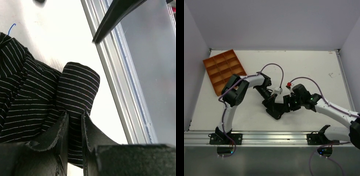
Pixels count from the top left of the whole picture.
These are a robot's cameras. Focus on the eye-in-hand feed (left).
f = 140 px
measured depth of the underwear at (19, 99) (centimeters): 14
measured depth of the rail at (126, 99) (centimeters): 28
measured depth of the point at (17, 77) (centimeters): 14
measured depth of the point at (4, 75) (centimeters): 13
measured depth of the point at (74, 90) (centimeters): 15
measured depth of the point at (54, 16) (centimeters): 20
